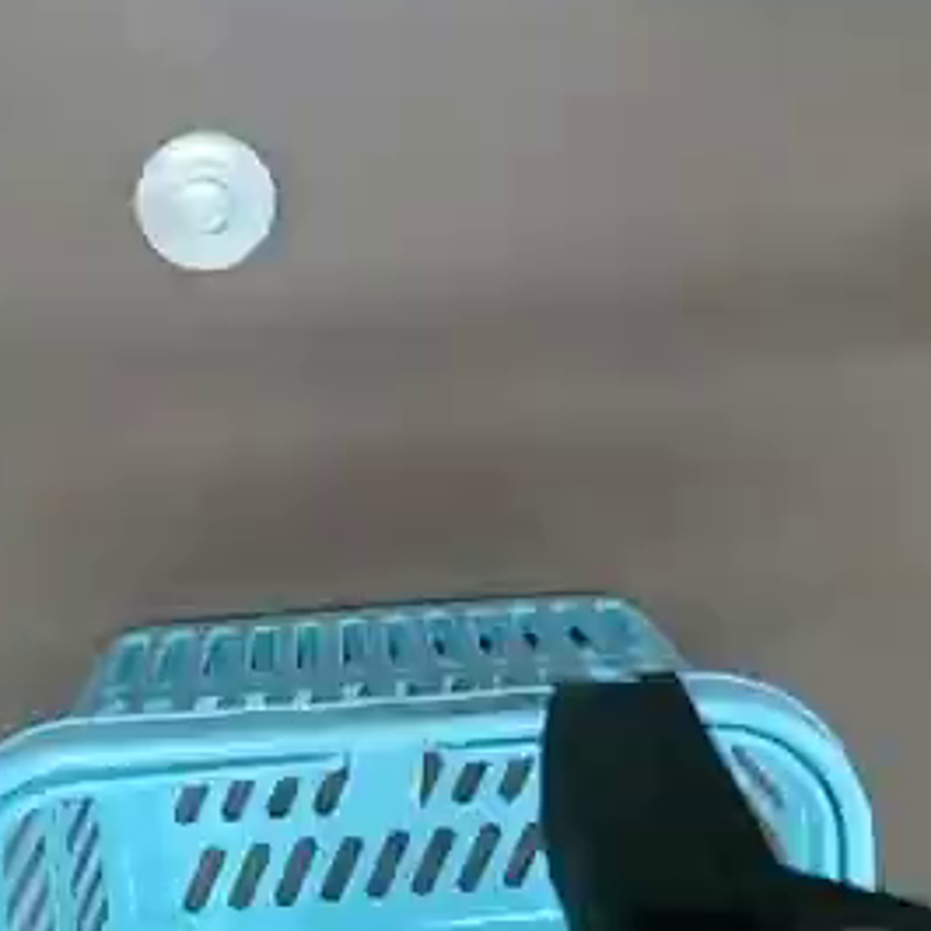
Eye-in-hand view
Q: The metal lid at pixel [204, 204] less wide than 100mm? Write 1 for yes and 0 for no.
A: 1
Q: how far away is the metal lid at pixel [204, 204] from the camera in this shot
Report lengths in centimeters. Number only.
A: 58.2
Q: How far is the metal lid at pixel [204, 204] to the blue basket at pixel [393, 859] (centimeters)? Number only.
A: 32.3
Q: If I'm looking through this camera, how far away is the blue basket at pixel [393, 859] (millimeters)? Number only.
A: 638
